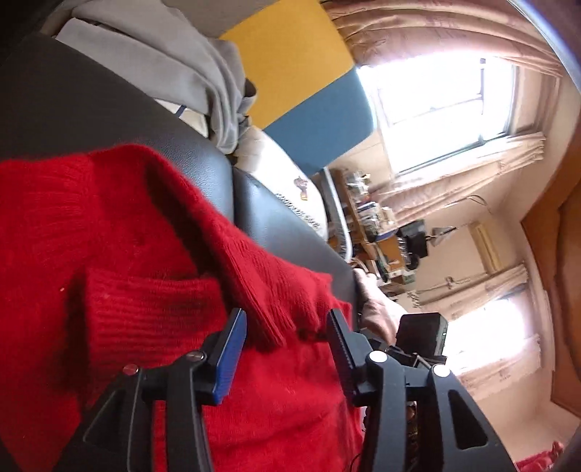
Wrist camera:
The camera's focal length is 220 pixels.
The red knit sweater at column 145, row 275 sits 11.4cm from the camera.
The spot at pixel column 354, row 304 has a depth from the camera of 58.7cm.
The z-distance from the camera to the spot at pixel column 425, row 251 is 247.7cm.
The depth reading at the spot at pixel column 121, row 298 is 9.2cm.
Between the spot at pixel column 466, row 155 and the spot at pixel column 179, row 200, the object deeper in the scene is the spot at pixel column 466, row 155.
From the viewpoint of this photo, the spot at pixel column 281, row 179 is 65.2cm away.
